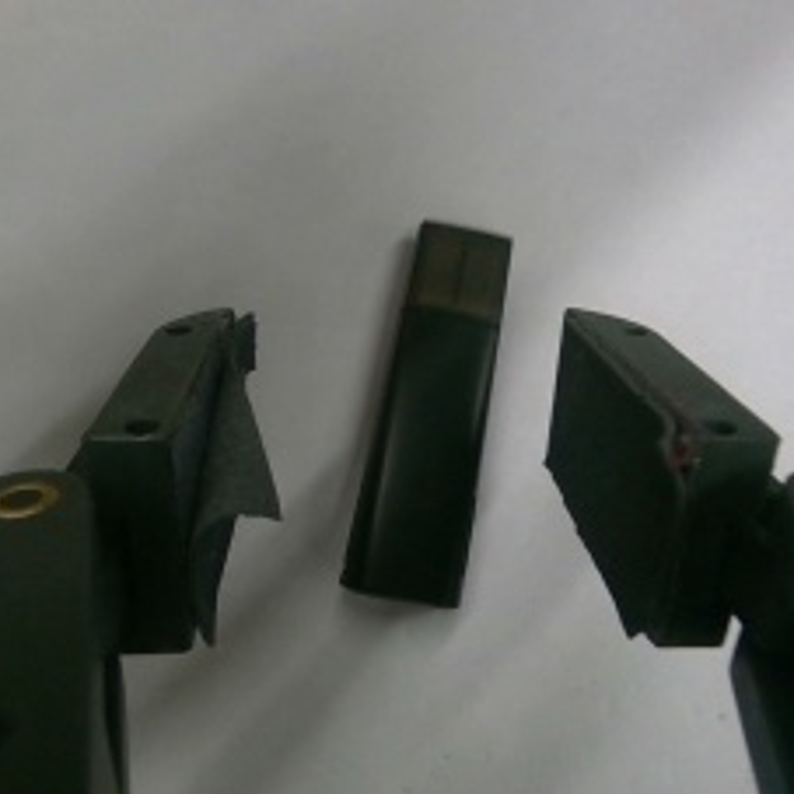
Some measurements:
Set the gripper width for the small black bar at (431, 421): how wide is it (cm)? It's about 1.6 centimetres across.
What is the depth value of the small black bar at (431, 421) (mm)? I'd estimate 116 millimetres.
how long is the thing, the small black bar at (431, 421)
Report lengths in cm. I'd put the small black bar at (431, 421) at 5.8 centimetres.
